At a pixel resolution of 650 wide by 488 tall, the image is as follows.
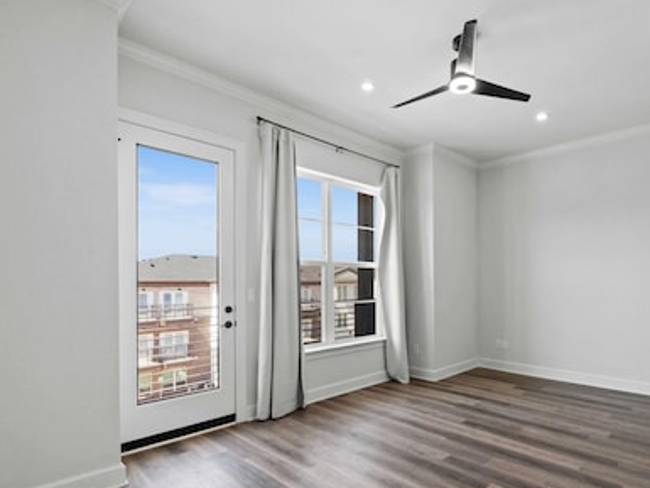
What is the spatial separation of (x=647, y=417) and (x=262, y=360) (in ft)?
11.6

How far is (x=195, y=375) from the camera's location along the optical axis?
3533mm

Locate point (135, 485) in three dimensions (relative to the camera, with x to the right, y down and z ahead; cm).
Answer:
(-112, 148, 269)

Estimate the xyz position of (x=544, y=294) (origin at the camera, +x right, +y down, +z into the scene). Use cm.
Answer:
(283, 65, 490)

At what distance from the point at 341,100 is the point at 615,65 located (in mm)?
2336

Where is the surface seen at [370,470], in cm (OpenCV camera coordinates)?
(32, 150, 267)

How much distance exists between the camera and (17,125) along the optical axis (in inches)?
98.3

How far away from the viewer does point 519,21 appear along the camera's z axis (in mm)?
2583

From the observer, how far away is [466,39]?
261 centimetres

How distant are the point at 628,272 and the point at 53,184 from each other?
520 cm

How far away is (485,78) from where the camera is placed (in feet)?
11.0

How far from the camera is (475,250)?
5654 millimetres

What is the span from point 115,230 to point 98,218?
0.11 metres

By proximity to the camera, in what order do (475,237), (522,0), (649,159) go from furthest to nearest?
1. (475,237)
2. (649,159)
3. (522,0)

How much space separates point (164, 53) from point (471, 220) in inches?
161

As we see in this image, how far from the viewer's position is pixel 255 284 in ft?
12.9

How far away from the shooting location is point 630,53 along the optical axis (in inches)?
111

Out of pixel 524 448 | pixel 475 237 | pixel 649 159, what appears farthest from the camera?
pixel 475 237

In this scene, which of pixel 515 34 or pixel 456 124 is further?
pixel 456 124

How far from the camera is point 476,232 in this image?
224 inches

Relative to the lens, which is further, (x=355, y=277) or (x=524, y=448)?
(x=355, y=277)

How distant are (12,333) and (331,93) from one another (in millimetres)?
2895

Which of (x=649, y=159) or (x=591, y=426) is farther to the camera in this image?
(x=649, y=159)
